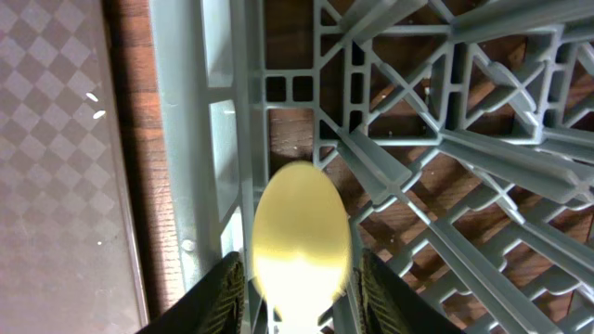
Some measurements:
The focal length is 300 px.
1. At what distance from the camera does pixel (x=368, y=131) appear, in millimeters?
163 mm.
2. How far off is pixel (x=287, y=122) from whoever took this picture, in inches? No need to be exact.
Pixel (x=287, y=122) sits about 7 in away.
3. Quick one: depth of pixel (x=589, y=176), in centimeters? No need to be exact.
Roughly 8 cm.
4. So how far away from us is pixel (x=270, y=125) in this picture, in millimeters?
Roughly 169 mm.
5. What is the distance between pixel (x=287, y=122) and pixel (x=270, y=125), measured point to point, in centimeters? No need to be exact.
It comes to 1 cm.
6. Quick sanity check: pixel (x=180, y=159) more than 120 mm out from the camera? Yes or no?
no
